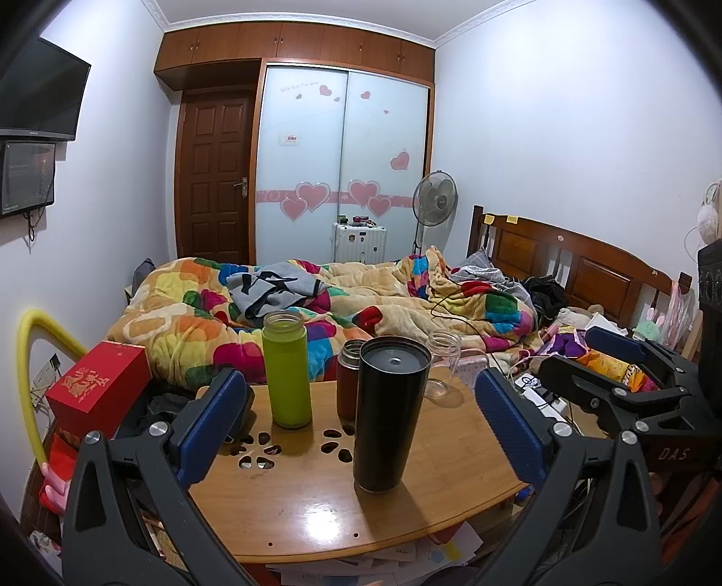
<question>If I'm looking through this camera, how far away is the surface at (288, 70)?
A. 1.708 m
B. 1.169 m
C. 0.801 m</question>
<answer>A.</answer>
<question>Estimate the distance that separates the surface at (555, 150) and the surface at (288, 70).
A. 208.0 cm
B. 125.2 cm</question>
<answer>A.</answer>
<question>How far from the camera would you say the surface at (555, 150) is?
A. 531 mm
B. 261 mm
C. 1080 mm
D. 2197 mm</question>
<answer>C.</answer>
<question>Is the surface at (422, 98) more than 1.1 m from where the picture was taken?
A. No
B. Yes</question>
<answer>B.</answer>
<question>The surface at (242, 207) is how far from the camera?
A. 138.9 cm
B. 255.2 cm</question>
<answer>B.</answer>
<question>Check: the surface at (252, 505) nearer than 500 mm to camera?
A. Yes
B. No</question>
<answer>A.</answer>
